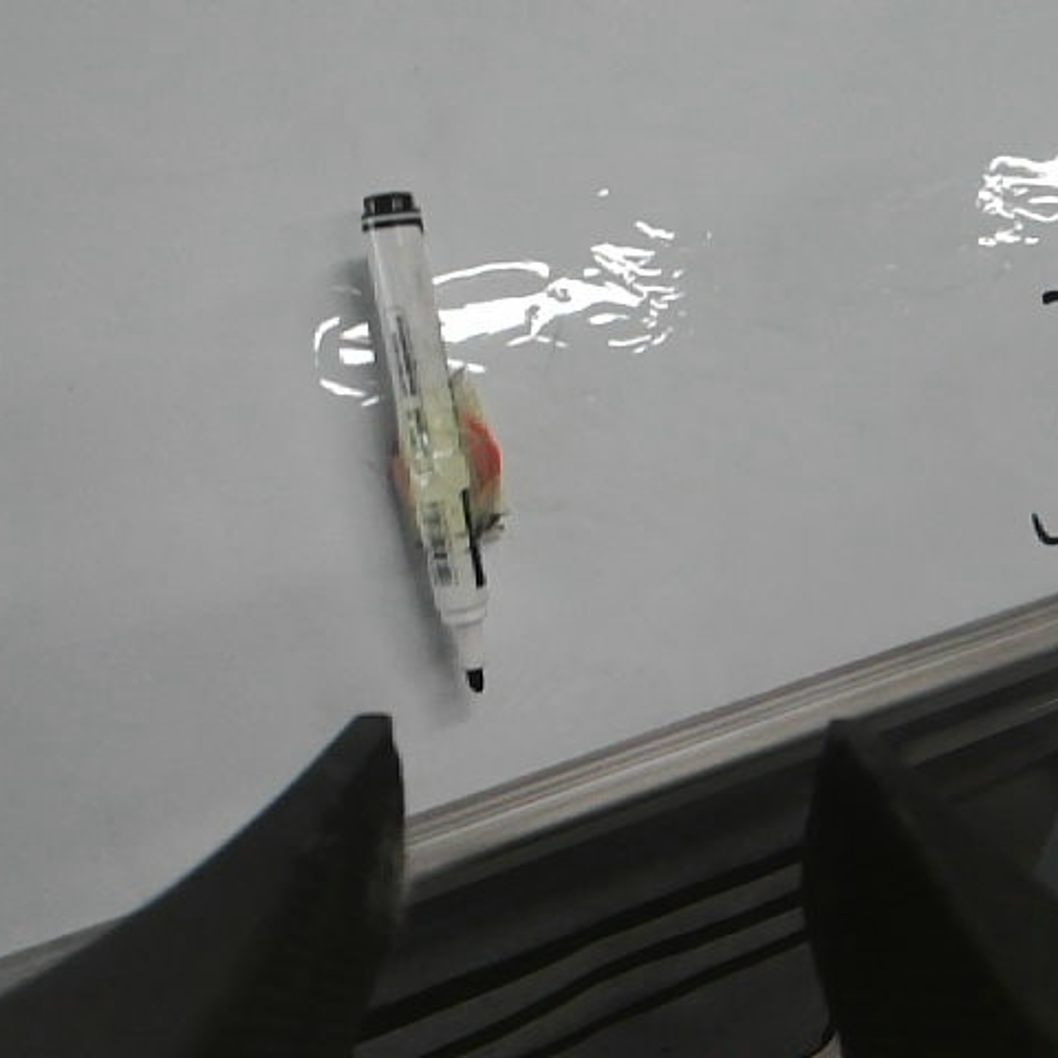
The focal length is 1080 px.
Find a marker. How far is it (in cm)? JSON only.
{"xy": [428, 428], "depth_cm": 28.1}
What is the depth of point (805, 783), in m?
0.45
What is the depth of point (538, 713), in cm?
32.5
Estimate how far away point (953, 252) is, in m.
0.35
